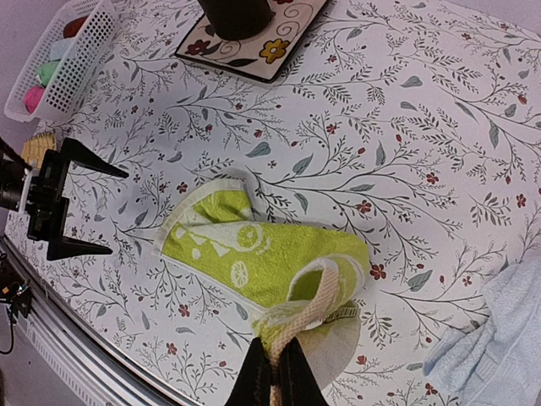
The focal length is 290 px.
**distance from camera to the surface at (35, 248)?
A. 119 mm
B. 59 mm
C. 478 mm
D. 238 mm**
C. 478 mm

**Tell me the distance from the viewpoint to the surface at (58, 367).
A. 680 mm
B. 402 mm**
B. 402 mm

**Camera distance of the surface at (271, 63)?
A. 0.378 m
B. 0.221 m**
A. 0.378 m

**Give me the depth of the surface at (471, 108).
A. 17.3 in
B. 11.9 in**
B. 11.9 in

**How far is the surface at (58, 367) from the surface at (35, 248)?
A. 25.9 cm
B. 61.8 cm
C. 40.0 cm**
A. 25.9 cm

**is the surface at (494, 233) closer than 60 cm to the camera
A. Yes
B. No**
A. Yes

